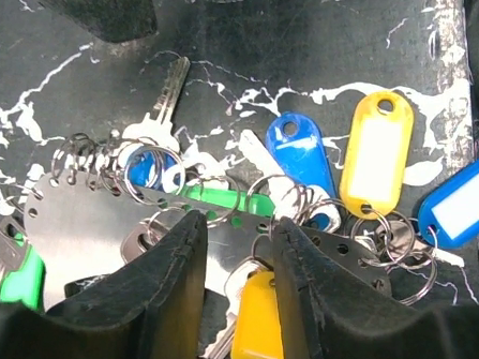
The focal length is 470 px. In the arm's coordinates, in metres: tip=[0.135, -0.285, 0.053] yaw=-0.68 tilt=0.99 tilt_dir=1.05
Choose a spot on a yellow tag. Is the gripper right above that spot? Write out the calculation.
Yellow tag: pixel (385, 117)
Spot straight below the gripper: (254, 218)
Gap right in the picture ≈ 0.048 m
Gap up in the picture ≈ 0.038 m
Picture right, in the arm's axes = (cos(yaw), sin(yaw)) = (cos(-0.68), sin(-0.68)) = (0.778, -0.629)
Picture up, in the arm's axes = (-sin(yaw), cos(yaw)) = (0.629, 0.778)
Move = gap right × picture right + gap up × picture up = 0.048 × (0.778, -0.629) + 0.038 × (0.629, 0.778) = (0.061, -0.001) m
Goal = tip + move = (0.135, -0.285) + (0.061, -0.001) = (0.196, -0.286) m
Length of the move = √(0.061² + (-0.001)²) = 0.061 m
Lined up (within 0.02 m)? 0.061 ≥ 0.02, so no
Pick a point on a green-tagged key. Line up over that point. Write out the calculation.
Green-tagged key: pixel (21, 286)
Spot straight below the gripper: (254, 218)
Gap right in the picture ≈ -0.107 m
Gap up in the picture ≈ -0.031 m
Picture right, in the arm's axes = (cos(yaw), sin(yaw)) = (cos(-0.68), sin(-0.68)) = (0.778, -0.629)
Picture up, in the arm's axes = (-sin(yaw), cos(yaw)) = (0.629, 0.778)
Move = gap right × picture right + gap up × picture up = -0.107 × (0.778, -0.629) + (-0.031) × (0.629, 0.778) = (-0.103, 0.043) m
Goal = tip + move = (0.135, -0.285) + (-0.103, 0.043) = (0.032, -0.242) m
Length of the move = √((-0.103)² + 0.043²) = 0.112 m
Already lined up (within 0.02 m)? 0.112 ≥ 0.02, so no
